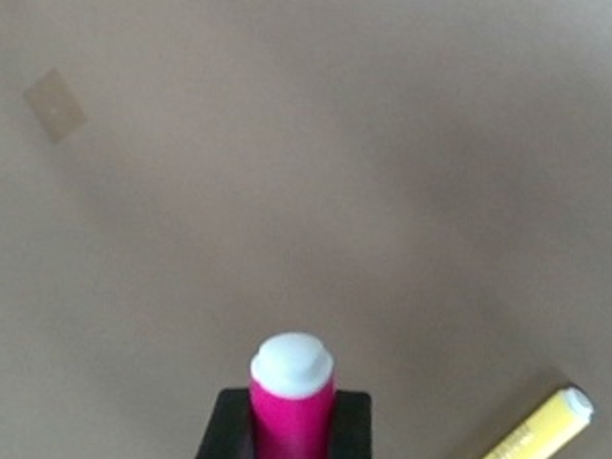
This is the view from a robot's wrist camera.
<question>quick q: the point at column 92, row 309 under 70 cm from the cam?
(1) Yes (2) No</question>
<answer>(1) Yes</answer>
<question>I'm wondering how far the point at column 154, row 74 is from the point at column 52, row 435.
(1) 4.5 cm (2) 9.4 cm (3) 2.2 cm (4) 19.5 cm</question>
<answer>(4) 19.5 cm</answer>
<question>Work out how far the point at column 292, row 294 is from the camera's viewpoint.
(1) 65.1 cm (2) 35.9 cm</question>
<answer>(2) 35.9 cm</answer>
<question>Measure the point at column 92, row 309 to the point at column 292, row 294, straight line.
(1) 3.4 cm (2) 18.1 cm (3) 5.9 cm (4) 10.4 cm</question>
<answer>(4) 10.4 cm</answer>
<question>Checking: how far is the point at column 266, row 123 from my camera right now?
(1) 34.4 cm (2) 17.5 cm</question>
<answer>(1) 34.4 cm</answer>
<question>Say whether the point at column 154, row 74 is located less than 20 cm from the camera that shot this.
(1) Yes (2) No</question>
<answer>(2) No</answer>
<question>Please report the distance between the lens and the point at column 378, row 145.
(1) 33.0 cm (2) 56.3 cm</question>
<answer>(1) 33.0 cm</answer>
